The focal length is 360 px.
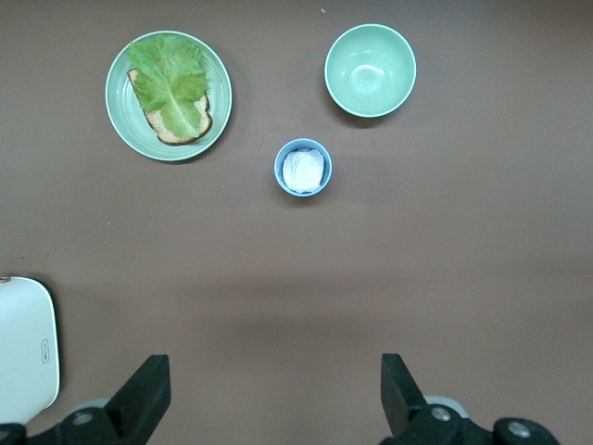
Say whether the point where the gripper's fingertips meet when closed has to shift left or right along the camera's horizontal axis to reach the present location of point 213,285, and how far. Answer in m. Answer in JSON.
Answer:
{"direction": "left", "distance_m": 0.136}

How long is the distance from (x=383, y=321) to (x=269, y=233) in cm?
24.6

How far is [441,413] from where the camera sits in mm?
103

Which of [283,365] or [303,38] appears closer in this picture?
[303,38]

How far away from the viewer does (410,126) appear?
23.06 inches

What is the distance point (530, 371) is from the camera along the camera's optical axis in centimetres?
62.2

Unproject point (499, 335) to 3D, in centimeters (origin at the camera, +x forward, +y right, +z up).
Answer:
(61.6, 34.7, -18.8)

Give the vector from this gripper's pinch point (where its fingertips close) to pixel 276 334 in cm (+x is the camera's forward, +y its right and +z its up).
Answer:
(45.4, -2.9, -12.3)

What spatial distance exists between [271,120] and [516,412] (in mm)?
661

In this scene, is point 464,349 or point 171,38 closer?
point 171,38

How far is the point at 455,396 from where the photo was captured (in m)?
0.627

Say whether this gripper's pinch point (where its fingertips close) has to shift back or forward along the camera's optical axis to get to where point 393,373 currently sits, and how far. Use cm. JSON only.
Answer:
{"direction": "back", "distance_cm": 3.3}

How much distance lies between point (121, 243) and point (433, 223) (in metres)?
0.526

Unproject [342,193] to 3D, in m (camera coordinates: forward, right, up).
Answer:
(0.597, 0.071, 0.055)

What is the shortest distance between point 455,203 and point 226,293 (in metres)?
0.414

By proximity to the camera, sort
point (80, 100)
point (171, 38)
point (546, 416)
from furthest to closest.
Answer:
point (546, 416) > point (80, 100) > point (171, 38)

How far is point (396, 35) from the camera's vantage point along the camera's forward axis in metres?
0.523

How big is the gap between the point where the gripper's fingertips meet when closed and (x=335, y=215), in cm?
44.9

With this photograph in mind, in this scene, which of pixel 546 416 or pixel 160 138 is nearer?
pixel 160 138

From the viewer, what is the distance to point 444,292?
2.001 ft

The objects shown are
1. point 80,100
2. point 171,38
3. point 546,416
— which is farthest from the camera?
point 546,416

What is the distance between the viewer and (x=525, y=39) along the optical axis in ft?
1.875

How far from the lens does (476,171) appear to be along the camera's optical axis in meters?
0.591

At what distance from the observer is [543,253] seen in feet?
1.978

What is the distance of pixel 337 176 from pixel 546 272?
39.1 cm

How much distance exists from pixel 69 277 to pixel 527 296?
2.580ft

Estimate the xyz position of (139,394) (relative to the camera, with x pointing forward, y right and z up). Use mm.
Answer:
(122, -55, -58)
